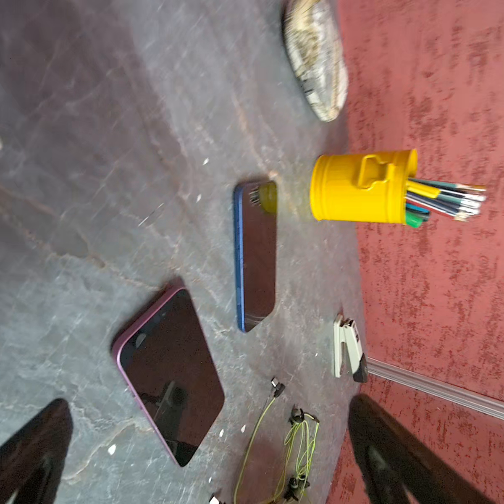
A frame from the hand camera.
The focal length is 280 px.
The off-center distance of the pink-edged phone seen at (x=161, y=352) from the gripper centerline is 4 cm to the left.
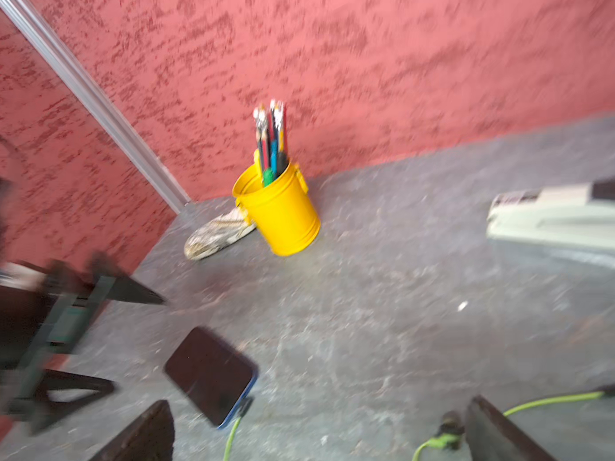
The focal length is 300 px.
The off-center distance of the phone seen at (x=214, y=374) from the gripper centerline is 13 cm to the left.
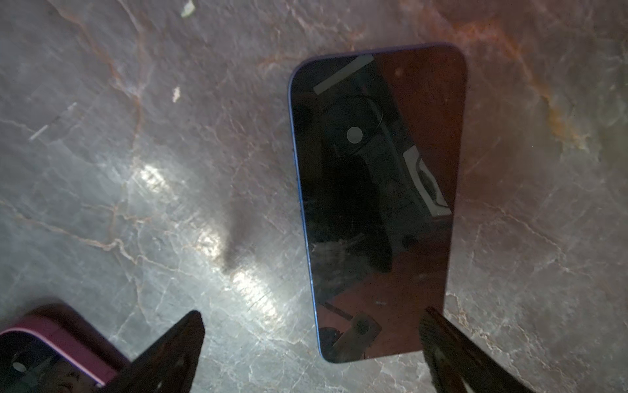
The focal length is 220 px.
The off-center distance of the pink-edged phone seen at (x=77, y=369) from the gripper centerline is 12 cm to the left.
